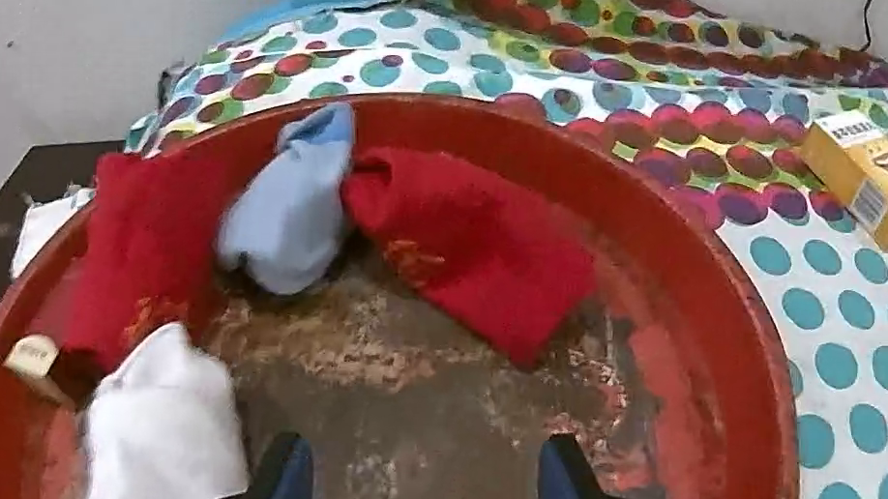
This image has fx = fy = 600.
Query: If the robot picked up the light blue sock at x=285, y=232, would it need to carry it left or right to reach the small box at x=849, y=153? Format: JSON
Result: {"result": "right"}
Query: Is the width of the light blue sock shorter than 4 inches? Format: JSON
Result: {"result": true}
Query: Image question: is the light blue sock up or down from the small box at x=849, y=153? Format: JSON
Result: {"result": "down"}
